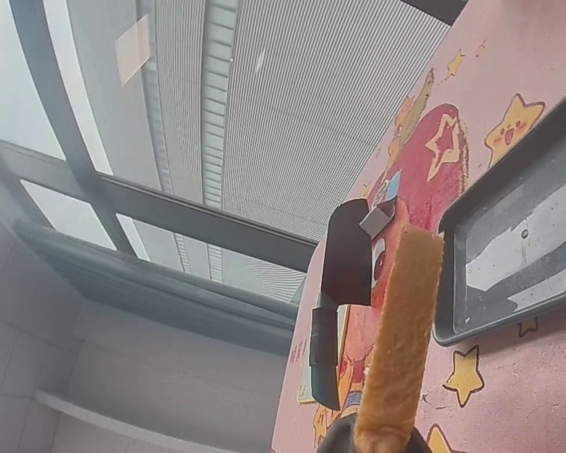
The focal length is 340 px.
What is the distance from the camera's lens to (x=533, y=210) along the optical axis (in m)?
0.147

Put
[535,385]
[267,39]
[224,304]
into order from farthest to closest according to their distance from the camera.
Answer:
[224,304], [267,39], [535,385]

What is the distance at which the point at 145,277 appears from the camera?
2383 mm

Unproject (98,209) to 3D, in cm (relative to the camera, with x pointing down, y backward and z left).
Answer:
(-11.6, -205.7, 115.6)

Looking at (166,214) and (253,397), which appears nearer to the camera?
(166,214)

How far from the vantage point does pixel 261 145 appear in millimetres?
1324

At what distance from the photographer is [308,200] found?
5.069 feet

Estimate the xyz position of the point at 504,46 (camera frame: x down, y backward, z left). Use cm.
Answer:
(-16.3, -22.8, -18.1)

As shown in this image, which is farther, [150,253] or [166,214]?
[150,253]

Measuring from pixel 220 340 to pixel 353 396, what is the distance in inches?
142.03

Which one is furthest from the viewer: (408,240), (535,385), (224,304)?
(224,304)

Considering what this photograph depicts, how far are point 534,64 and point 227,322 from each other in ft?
8.340

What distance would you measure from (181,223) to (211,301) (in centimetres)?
75.6

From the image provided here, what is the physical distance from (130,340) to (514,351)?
13.500 ft

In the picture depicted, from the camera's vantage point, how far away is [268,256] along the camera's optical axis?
1801 mm

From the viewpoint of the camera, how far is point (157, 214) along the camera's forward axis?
1.840 meters

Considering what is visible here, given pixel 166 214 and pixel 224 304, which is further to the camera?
pixel 224 304

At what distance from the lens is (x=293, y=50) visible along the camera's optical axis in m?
0.928

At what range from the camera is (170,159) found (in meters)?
1.584

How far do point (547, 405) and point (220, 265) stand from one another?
243.4 centimetres

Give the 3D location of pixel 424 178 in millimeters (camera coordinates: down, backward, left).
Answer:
(-53, -327, -146)

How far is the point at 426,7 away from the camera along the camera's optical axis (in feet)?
1.950

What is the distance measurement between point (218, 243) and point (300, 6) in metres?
1.253
